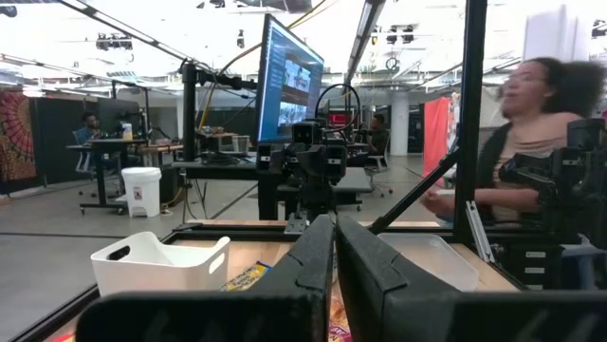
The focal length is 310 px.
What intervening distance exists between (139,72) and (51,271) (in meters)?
3.48

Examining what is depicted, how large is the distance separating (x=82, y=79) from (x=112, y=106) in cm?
156.2

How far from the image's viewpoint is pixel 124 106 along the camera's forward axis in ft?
13.85

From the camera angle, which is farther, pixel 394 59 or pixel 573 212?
pixel 394 59

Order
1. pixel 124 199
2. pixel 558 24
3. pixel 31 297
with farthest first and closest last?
pixel 124 199, pixel 558 24, pixel 31 297

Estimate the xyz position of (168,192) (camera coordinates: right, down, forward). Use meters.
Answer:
(-1.817, 0.242, 4.037)

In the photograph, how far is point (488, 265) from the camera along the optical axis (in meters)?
0.64

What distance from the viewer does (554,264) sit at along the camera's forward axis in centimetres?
74.5

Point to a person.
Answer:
[541,123]

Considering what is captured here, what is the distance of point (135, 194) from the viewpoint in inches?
147.66

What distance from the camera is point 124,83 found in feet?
15.81

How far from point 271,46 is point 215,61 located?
4.14 m

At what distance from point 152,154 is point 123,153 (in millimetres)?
393

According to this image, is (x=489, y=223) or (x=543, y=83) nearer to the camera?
(x=489, y=223)

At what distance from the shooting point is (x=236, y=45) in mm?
4627

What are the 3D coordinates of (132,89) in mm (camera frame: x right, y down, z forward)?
(-2773, -1341, 4863)

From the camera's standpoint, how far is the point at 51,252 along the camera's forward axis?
2783mm

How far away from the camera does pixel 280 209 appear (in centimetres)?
127.1
